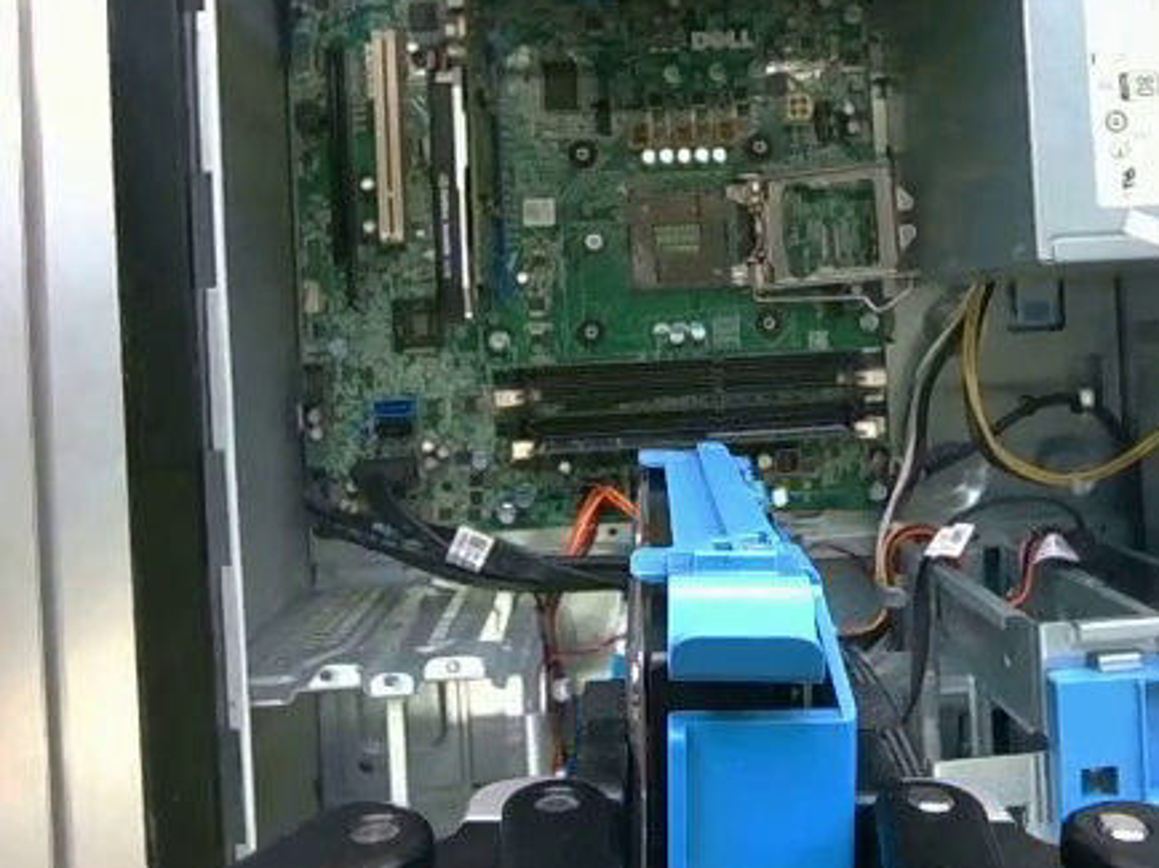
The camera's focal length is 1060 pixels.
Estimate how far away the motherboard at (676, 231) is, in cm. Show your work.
Real size ≈ 24.8 cm
Edge pixels: (297, 245), (903, 224)
Size in the image = √((903 − 297)² + (245 − 224)²) = 606 px
Distance from the camera = focal length × real size ÷ size in the image = 1060 × 24.8 ÷ 606 = 43.4 cm
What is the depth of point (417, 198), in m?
0.441
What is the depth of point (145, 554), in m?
0.280
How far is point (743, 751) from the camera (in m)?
0.114
